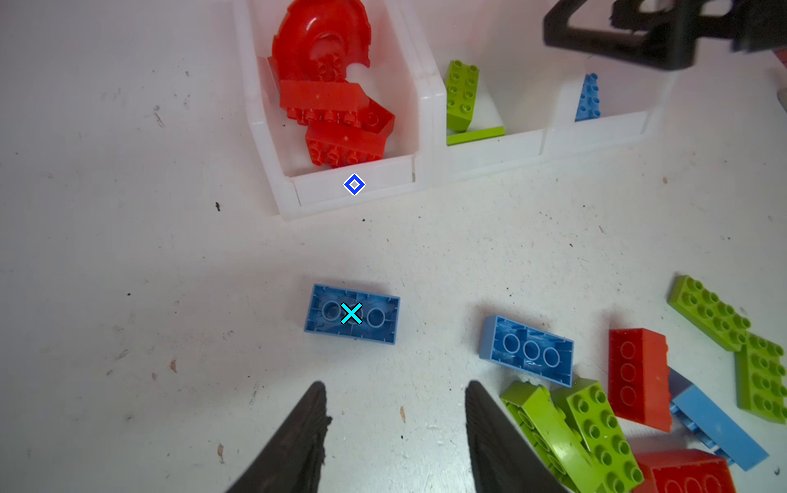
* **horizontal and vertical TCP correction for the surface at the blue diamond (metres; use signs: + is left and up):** [0.03, 0.03]
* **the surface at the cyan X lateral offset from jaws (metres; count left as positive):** 0.03
